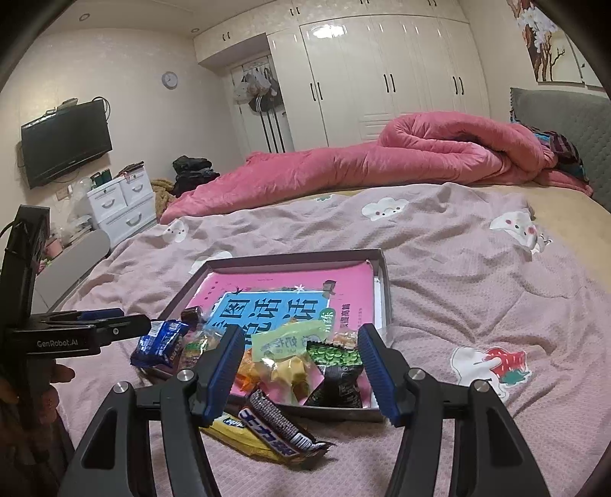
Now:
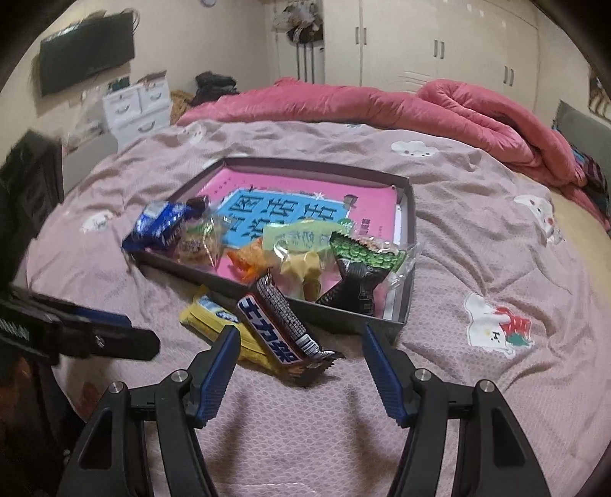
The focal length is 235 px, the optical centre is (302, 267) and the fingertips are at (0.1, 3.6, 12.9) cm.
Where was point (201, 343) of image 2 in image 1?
[216, 444]
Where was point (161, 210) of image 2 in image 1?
[159, 329]
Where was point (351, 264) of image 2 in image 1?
[327, 369]
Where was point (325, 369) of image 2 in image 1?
[324, 454]
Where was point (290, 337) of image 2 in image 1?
[285, 437]
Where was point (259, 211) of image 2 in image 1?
[247, 315]
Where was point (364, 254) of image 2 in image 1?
[339, 354]
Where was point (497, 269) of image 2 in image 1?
[482, 312]
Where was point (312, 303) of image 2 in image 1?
[300, 405]
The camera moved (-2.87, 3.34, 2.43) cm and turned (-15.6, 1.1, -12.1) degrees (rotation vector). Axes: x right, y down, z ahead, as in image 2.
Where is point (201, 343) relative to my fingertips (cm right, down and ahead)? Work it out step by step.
Match in image 1: (216, 444)
Lens distortion: too large to triangulate
Depth by eye ≈ 17.2 cm
Right of the camera ≈ -8.3 cm
Down from the camera ≈ 6.2 cm
From the fingertips = (right, down, depth) − fingertips = (-8.3, 6.2, 17.2) − (0.1, 3.6, 12.9) = (-8.4, 2.6, 4.3) cm
Is that point where the fingertips would close? no
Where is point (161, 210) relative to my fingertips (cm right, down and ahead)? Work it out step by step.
Match in image 1: (159, 329)
Lens distortion: too large to triangulate
Depth by eye ≈ 21.6 cm
Right of the camera ≈ -15.3 cm
Down from the camera ≈ -6.1 cm
From the fingertips = (right, down, depth) − fingertips = (-15.3, -6.1, 21.6) − (0.1, 3.6, 12.9) = (-15.4, -9.7, 8.7) cm
Is that point where the fingertips would close? no
